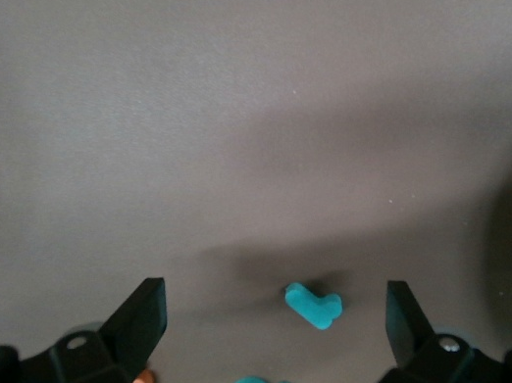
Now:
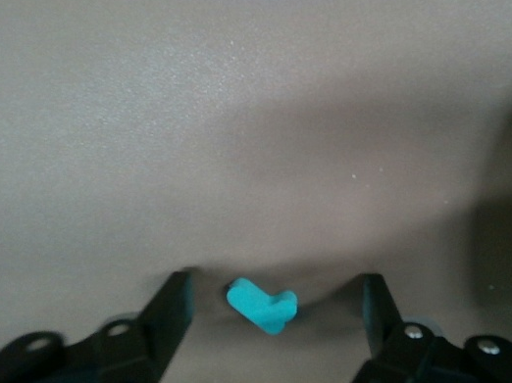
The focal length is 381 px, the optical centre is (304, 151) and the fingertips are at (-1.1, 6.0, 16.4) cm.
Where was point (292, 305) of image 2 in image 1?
[338, 305]
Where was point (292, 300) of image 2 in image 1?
[338, 301]
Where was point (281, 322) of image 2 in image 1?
[329, 319]
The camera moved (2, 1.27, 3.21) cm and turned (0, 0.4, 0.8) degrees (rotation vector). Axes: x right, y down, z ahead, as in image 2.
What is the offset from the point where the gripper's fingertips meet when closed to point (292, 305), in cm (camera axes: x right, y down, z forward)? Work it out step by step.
Same point in image 1: (338, 305)
Lens distortion: small
Without the rotation = (338, 305) rotated by (0, -0.4, -0.8) degrees = (337, 304)
Parallax in x = 337 - 292 = 45 px
Pixels from centre = 337 - 304 = 33 px
Depth = (focal length * move right - pixels from centre * move ahead) / parallax = (381 * 2 - 33 * 3.21) / 45 = (762 - 105.93) / 45 = 656.07 / 45 = 14.6 cm
Right of the camera = (x - centre x) * depth / focal length = (292 - 304) * 14.6 / 381 = -0.5 cm
Down from the camera = (y - centre y) * depth / focal length = (305 - 151) * 14.6 / 381 = 5.9 cm
From the fingertips = (right, down, depth) - fingertips = (-0.5, 5.9, 14.6) - (-1.1, 6.0, 16.4) = (0.6, -0.1, -1.8) cm
Between the fingers? yes
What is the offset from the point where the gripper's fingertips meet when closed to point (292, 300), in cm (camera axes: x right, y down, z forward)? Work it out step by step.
Same point in image 1: (338, 301)
Lens distortion: small
Without the rotation = (338, 301) rotated by (0, -0.4, -0.8) degrees = (337, 300)
Parallax in x = 337 - 292 = 45 px
Pixels from centre = 337 - 304 = 33 px
Depth = (focal length * move right - pixels from centre * move ahead) / parallax = (381 * 2 - 33 * 3.21) / 45 = (762 - 105.93) / 45 = 656.07 / 45 = 14.6 cm
Right of the camera = (x - centre x) * depth / focal length = (292 - 304) * 14.6 / 381 = -0.5 cm
Down from the camera = (y - centre y) * depth / focal length = (300 - 151) * 14.6 / 381 = 5.7 cm
From the fingertips = (right, down, depth) - fingertips = (-0.5, 5.7, 14.6) - (-1.1, 6.0, 16.4) = (0.6, -0.3, -1.8) cm
Between the fingers? yes
